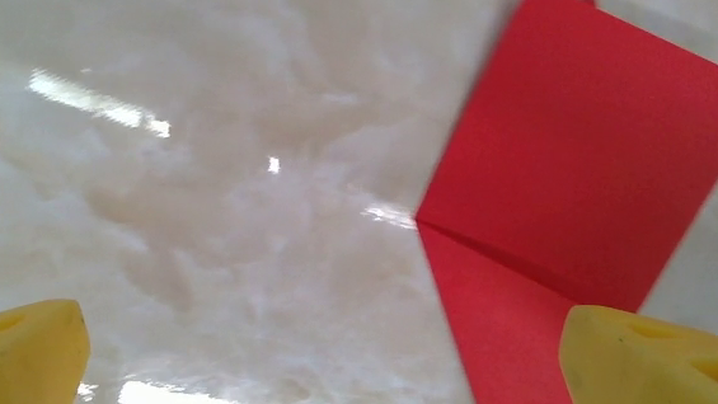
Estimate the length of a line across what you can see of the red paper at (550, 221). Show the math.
True size ≈ 15.9 cm
Opposite edges: (469, 379), (649, 33)
Size in the image = √((649 - 469)² + (379 - 33)²) = 390 px
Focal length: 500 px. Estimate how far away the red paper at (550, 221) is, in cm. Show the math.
Depth = focal length × true size / size in the image = 500 × 15.9 / 390 = 20.4 cm
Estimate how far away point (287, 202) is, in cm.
17.8
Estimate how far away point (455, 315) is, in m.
0.197
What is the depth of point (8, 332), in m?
0.076
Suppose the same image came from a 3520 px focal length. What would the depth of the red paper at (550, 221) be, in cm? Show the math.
Depth = focal length × true size / size in the image = 3520 × 15.9 / 390 = 143.5 cm
